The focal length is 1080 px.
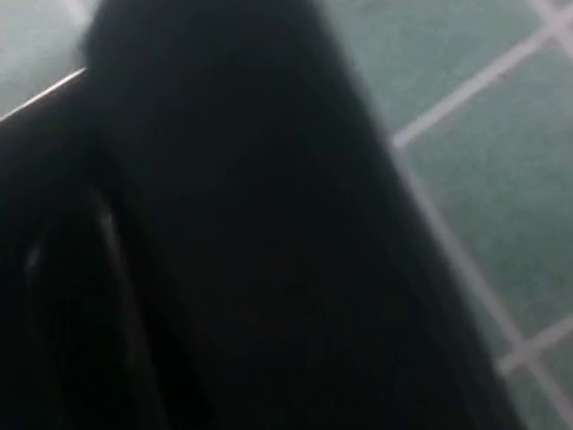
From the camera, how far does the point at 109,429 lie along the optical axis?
0.224 m

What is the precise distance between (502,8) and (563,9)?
12mm

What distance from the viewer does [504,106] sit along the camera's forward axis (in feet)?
0.718

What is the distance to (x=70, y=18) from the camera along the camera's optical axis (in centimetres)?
26.0

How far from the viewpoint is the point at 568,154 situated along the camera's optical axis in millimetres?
213

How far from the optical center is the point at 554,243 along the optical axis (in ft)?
0.693

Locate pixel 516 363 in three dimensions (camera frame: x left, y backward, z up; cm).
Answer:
(-4.5, -21.1, -2.9)

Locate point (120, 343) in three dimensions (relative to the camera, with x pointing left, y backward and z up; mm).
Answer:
(35, -226, -27)

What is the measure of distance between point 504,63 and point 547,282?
4.5 centimetres

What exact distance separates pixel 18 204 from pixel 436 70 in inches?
3.76

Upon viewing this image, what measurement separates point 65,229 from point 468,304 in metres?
0.088

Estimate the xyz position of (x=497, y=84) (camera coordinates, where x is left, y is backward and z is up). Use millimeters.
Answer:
(-43, -220, 26)

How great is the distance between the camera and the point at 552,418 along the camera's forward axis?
0.677ft

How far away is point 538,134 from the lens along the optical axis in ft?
0.707

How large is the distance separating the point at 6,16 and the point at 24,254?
0.214 feet

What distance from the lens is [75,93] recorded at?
0.239 m

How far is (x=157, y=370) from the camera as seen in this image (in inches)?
8.73
